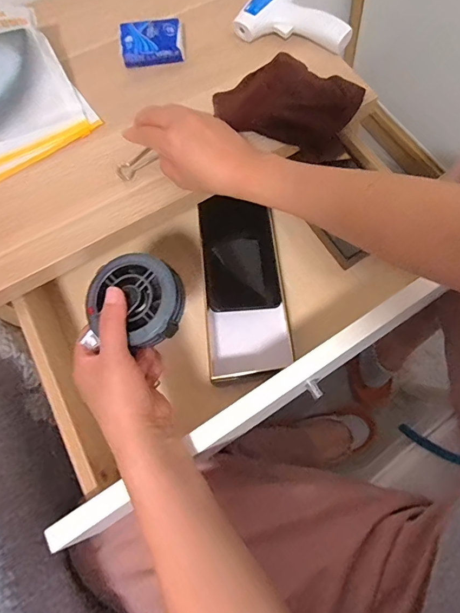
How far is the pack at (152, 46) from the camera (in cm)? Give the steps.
Opposite edges: (119, 43), (184, 43)
Real size: about 8.1 cm
Apparent size = 184 - 119 = 65 px
Focal length: about 420 px
Distance = focal length * real size / apparent size = 420 * 8.1 / 65 = 52.3 cm
